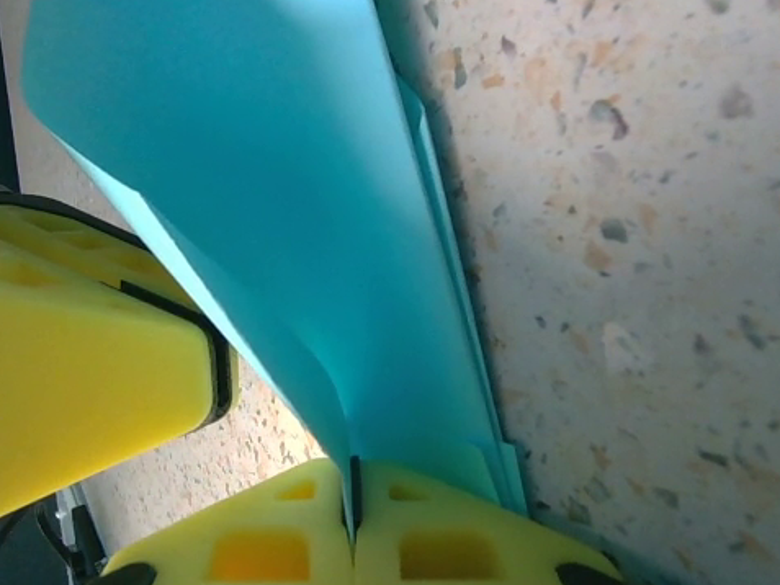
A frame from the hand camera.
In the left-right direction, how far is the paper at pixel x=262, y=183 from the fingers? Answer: Left 1.5 cm.
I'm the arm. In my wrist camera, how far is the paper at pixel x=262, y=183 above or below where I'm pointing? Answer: Up 3.8 cm.
